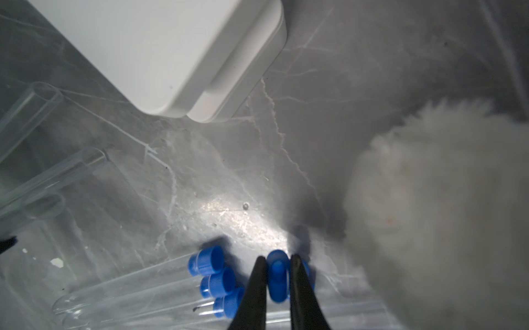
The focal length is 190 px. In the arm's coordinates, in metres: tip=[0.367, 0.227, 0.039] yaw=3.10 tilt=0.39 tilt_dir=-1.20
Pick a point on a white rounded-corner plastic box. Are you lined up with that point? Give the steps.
White rounded-corner plastic box: at (184, 55)
Going straight down, the gripper lands at: (274, 263)
Gap right in the image ≈ -0.025 m
Gap up in the image ≈ 0.085 m
Image right, in the arm's axes = (cos(yaw), sin(yaw)) = (cos(3.10), sin(3.10)) = (-0.999, 0.042)
Image up, in the arm's axes = (-sin(yaw), cos(yaw)) = (-0.042, -0.999)
Move = gap right × image right + gap up × image up = -0.025 × (-0.999, 0.042) + 0.085 × (-0.042, -0.999) = (0.021, -0.086) m
Goal = tip + move = (0.367, 0.227) + (0.021, -0.086) = (0.388, 0.141) m
Distance to move = √(0.021² + (-0.086)²) = 0.089 m
Lined up (within 0.02 m)? 0.089 ≥ 0.02, so no
